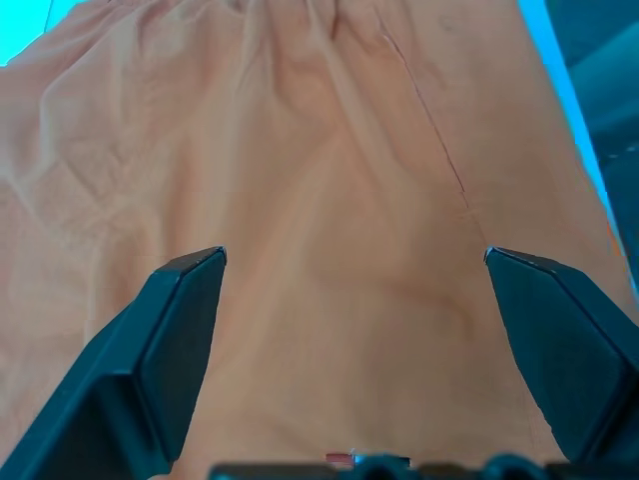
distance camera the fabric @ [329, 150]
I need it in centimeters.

19.2 centimeters

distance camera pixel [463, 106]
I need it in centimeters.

17.7 centimeters

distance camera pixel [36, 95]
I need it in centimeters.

24.4 centimeters

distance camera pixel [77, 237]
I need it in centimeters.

21.4 centimeters

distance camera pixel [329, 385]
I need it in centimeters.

16.2 centimeters

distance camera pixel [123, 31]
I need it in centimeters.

23.1 centimeters

